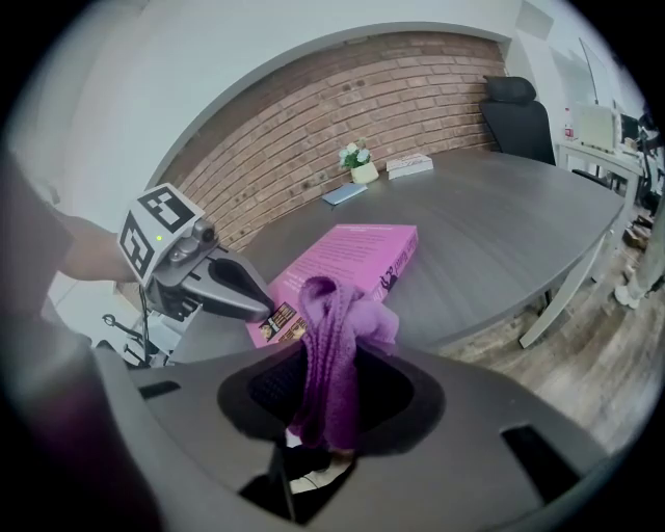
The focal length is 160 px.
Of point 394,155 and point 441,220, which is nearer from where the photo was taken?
point 441,220

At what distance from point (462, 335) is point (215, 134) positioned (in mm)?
1151

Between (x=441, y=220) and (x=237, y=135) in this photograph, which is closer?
(x=441, y=220)

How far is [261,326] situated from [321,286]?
12.2cm

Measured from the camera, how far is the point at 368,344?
0.269 ft

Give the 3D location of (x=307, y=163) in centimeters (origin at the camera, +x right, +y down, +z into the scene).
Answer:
(-12.0, -50.2, 70.9)

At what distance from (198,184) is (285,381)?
45.76 inches

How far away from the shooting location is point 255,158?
0.68 m

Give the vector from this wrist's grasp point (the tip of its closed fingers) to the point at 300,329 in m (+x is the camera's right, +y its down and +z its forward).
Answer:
(-0.023, 0.013, 0.039)

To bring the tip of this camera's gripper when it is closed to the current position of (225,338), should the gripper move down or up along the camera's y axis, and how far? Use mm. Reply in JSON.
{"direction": "down", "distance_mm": 81}

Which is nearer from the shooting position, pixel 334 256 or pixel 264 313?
pixel 264 313

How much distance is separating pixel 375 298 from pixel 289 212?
0.82m

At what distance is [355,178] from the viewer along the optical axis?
63.3 centimetres

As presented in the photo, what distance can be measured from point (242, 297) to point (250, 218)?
34.30 inches

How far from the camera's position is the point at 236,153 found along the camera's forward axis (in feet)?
2.15

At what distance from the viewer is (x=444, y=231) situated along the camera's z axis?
0.675ft

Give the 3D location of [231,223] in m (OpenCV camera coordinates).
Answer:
(-0.639, -0.251, 0.889)

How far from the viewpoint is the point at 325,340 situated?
8.2 centimetres

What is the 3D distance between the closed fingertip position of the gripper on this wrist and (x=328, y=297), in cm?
3.3

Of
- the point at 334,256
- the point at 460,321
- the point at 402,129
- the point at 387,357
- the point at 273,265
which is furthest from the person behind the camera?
the point at 402,129

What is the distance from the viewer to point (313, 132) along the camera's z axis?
0.62 metres

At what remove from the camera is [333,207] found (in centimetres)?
54.0

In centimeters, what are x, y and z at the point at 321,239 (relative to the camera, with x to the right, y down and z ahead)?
(-1.7, -4.4, 28.8)

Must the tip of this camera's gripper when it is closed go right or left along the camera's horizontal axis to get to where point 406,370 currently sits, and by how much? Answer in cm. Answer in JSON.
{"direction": "right", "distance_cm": 3.9}

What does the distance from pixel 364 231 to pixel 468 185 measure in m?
0.30

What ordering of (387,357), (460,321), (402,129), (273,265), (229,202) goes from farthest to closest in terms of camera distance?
(229,202), (402,129), (273,265), (460,321), (387,357)

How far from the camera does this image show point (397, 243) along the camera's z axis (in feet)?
0.61
